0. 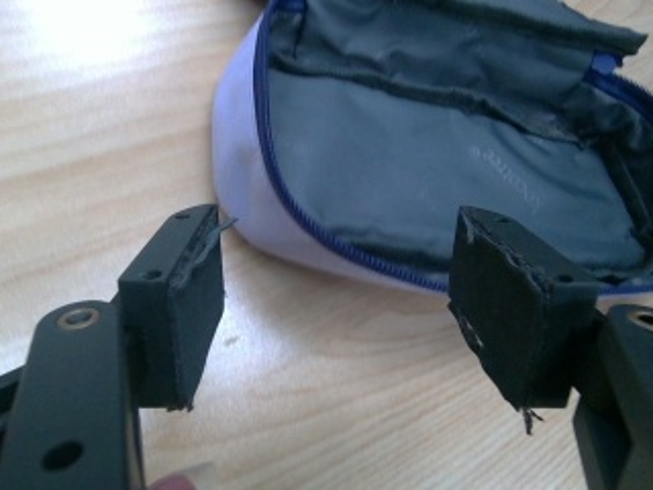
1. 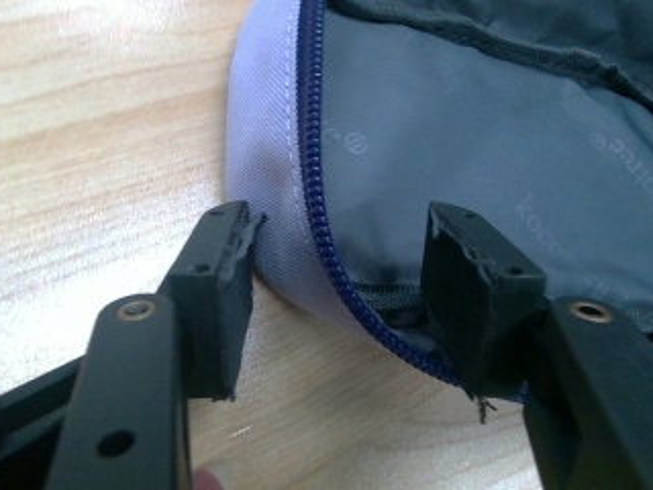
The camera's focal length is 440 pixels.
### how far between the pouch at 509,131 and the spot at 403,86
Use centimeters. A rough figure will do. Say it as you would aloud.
Four centimetres.

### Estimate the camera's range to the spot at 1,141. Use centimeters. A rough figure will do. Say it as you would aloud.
Ten centimetres.

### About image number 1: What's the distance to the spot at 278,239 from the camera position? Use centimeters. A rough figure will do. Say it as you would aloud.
Nine centimetres.

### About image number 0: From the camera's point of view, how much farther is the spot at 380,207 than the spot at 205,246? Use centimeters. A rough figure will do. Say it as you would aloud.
Nine centimetres.

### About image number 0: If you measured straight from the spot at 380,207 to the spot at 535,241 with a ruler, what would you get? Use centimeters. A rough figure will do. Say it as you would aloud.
Nine centimetres.

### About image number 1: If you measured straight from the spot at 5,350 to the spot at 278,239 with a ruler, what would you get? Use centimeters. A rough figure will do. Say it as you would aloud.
Six centimetres.

